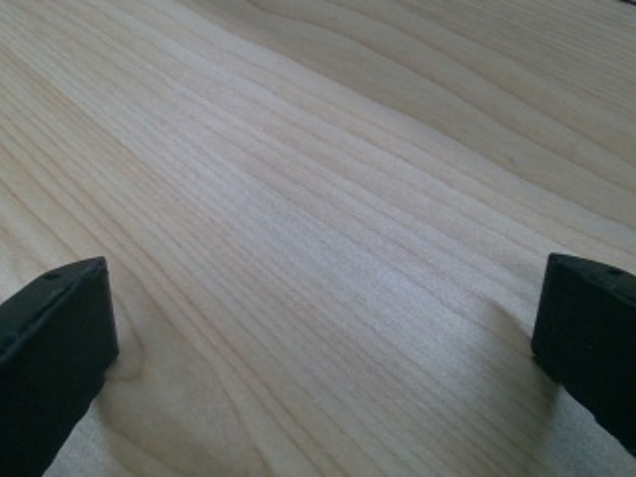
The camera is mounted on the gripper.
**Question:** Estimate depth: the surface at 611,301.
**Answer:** approx. 0.070 m

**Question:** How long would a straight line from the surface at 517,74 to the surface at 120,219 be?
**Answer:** approx. 0.127 m

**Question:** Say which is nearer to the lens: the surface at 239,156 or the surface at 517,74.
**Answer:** the surface at 239,156

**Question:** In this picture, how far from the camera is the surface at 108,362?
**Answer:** approx. 0.082 m

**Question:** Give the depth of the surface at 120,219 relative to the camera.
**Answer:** approx. 0.108 m

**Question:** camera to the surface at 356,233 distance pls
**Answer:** approx. 0.111 m

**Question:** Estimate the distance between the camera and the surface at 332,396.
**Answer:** approx. 0.093 m

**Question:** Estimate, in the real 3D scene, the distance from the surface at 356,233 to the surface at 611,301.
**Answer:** approx. 0.055 m

